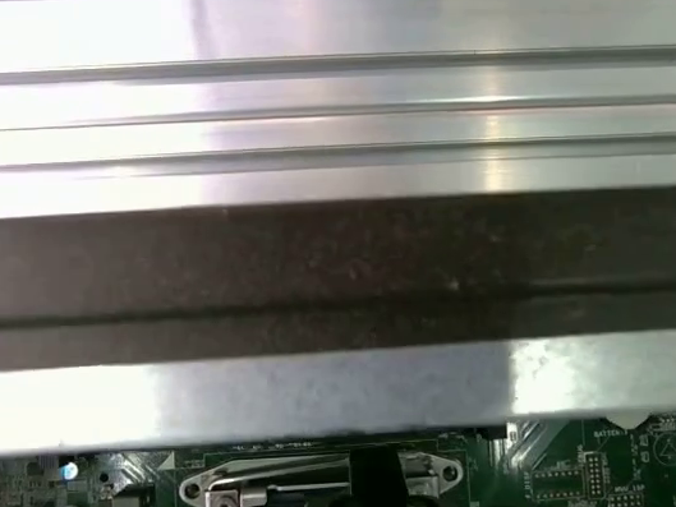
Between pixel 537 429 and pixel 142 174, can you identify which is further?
pixel 142 174

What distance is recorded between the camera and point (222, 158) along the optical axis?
0.215 meters

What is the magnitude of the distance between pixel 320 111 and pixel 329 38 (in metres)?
0.032

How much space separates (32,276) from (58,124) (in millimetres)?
206

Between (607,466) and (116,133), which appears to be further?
(116,133)

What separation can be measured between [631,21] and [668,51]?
0.021 metres

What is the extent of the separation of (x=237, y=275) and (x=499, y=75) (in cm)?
21.2

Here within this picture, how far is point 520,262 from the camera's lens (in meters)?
0.039

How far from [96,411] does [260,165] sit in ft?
0.603

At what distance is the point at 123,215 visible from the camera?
0.039 m

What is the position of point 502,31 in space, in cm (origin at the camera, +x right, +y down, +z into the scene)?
(7.2, -9.7, 22.1)

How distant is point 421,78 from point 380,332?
19.9 centimetres

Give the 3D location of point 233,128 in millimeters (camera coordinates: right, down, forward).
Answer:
(-44, -53, 215)

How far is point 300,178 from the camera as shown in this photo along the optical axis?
21.6 cm

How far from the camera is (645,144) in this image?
219mm

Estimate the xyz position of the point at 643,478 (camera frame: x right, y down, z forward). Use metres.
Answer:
(0.115, 0.085, 0.184)

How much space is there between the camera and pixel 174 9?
21.8 centimetres

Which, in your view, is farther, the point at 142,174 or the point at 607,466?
the point at 142,174

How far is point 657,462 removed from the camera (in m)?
0.185

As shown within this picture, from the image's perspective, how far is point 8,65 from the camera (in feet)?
0.704

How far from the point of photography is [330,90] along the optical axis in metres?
0.217
